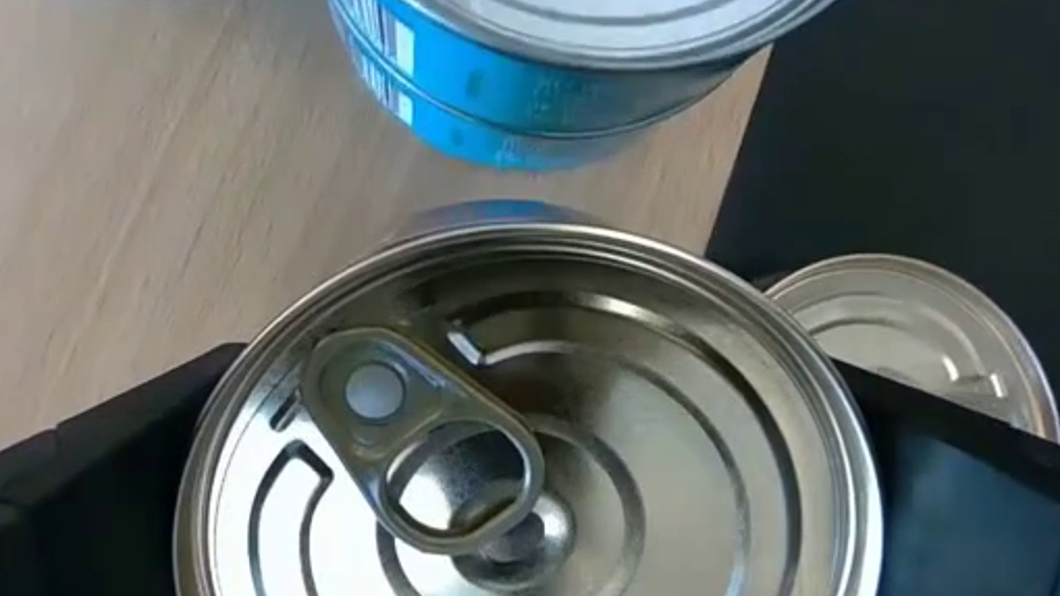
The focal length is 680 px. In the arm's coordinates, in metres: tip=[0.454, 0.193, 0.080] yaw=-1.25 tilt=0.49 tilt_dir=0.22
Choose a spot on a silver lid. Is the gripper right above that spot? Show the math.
Silver lid: pixel (894, 316)
Going straight down, the gripper lands at: (512, 371)
Gap right in the image ≈ 0.091 m
Gap up in the image ≈ 0.010 m
Image right, in the arm's axes = (cos(yaw), sin(yaw)) = (cos(-1.25), sin(-1.25)) = (0.315, -0.949)
Image up, in the arm's axes = (-sin(yaw), cos(yaw)) = (0.949, 0.315)
Move = gap right × image right + gap up × image up = 0.091 × (0.315, -0.949) + 0.010 × (0.949, 0.315) = (0.038, -0.083) m
New position = tip + move = (0.454, 0.193) + (0.038, -0.083) = (0.492, 0.110) m
Distance to move = √(0.038² + (-0.083)²) = 0.091 m
Lined up (within 0.02 m)? 0.091 ≥ 0.02, so no
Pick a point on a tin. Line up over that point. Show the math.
Tin: pixel (531, 432)
Going straight down, the gripper lands at: (512, 371)
Gap right in the image ≈ -0.002 m
Gap up in the image ≈ -0.007 m
Image right, in the arm's axes = (cos(yaw), sin(yaw)) = (cos(-1.25), sin(-1.25)) = (0.315, -0.949)
Image up, in the arm's axes = (-sin(yaw), cos(yaw)) = (0.949, 0.315)
Move = gap right × image right + gap up × image up = -0.002 × (0.315, -0.949) + (-0.007) × (0.949, 0.315) = (-0.007, 0.000) m
New position = tip + move = (0.454, 0.193) + (-0.007, 0.000) = (0.447, 0.193) m
Distance to move = √((-0.007)² + 0.000²) = 0.007 m
Already lined up (within 0.02 m)? 0.007 < 0.02, so yes
